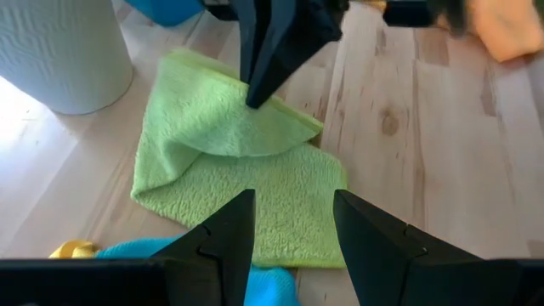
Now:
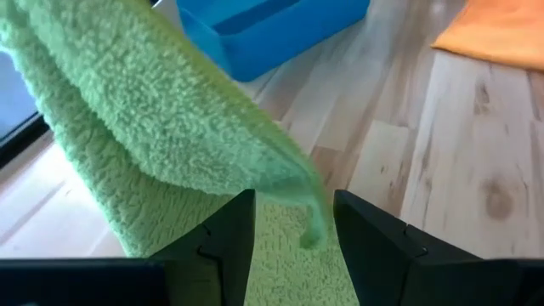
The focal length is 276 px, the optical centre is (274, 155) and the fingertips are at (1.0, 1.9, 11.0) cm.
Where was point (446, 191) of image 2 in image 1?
[355, 118]
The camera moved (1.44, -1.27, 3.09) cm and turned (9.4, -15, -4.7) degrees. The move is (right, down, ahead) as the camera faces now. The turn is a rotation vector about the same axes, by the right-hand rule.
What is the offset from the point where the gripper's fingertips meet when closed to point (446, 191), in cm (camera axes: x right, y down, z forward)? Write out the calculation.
Same point in image 1: (355, 118)
Lens distortion: small
With the camera's turn undone = (355, 118) rotated by (-9.4, 15, 4.7) degrees = (443, 173)
Shift in y = 173 - 191 = -18 px
Pixels from centre = 173 - 155 = 18 px
Depth = (focal length × move down - pixels from centre × move ahead) / shift = (276 × (-1.27) - 18 × 3.09) / (-18) = (-350.52 - 55.62) / (-18) = -406.14 / (-18) = 22.6 cm
Right of the camera ≈ 14.3 cm
Down from the camera ≈ 3.0 cm
From the fingertips = (right, down, depth) - fingertips = (14.3, 3.0, 22.6) - (1.0, 1.9, 11.0) = (13.3, 1.1, 11.6) cm
Between the fingers? no
